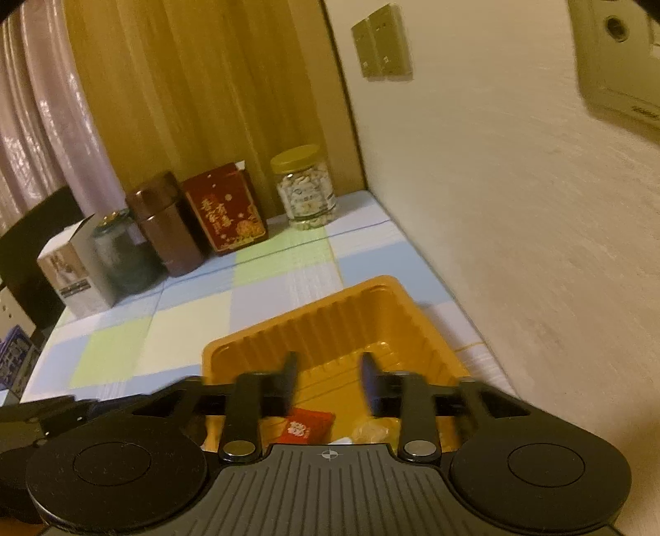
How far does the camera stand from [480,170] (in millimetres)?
216

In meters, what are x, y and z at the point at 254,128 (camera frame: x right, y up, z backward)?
(-0.138, 0.305, -0.531)

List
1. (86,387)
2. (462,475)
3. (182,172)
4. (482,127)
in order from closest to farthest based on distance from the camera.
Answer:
(462,475), (482,127), (86,387), (182,172)

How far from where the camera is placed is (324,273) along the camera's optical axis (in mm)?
456

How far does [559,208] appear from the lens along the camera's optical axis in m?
0.14

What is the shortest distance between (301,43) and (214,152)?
0.900ft

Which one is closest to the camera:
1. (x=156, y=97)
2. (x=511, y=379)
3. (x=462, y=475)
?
(x=462, y=475)

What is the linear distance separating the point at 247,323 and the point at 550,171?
1.261 feet

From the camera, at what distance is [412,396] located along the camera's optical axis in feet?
0.26

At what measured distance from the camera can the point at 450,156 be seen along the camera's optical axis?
25.6 cm

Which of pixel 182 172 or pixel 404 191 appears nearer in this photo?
pixel 404 191

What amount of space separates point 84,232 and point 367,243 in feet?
1.89

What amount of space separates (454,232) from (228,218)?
39.4 centimetres

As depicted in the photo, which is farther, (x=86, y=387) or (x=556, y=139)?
(x=86, y=387)

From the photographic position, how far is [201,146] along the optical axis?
53.1 centimetres

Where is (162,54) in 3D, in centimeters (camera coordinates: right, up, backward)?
(-30.8, 43.8, -39.9)

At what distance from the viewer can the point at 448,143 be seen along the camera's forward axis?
251 millimetres

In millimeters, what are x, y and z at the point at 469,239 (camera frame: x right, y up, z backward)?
(140, 46, -279)

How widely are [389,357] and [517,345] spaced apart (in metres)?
0.13

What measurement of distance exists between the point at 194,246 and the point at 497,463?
606 millimetres

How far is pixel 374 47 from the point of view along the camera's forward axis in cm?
29.8

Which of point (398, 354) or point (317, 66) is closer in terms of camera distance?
point (398, 354)

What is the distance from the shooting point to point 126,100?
1.423 feet
